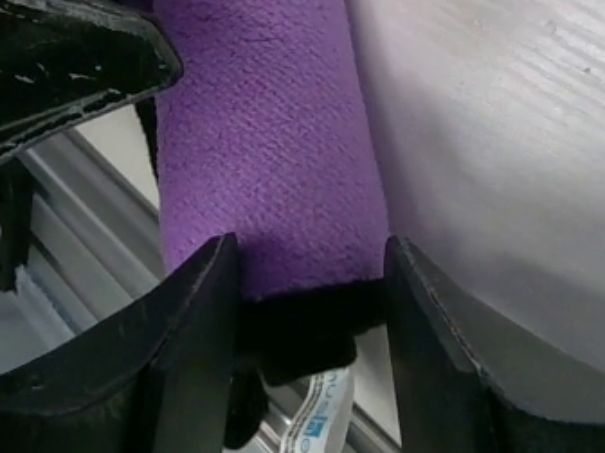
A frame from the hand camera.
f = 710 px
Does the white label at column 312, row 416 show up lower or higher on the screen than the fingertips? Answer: lower
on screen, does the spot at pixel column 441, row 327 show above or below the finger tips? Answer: below
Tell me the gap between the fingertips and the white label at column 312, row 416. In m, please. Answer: 0.050
